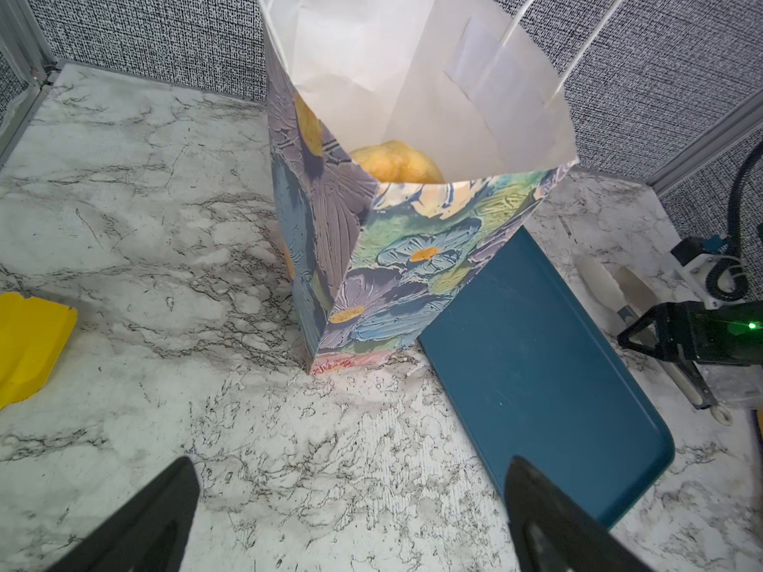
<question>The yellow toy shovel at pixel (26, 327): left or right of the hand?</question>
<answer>In this image, the yellow toy shovel at pixel (26, 327) sits on the gripper's left.</answer>
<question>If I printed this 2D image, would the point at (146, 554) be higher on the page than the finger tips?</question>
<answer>No.</answer>
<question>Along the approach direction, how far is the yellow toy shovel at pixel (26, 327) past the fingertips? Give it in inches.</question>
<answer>The approach-axis offset between the TCP and the yellow toy shovel at pixel (26, 327) is 7.4in.</answer>
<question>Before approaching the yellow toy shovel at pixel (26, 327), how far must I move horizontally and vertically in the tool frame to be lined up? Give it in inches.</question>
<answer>To line the gripper up with the yellow toy shovel at pixel (26, 327) in its own frame, it should move 11.4in to the left and 2.8in down.</answer>
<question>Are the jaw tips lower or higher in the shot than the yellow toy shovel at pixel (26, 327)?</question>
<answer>In the shot, the jaw tips appear lower than the yellow toy shovel at pixel (26, 327).</answer>
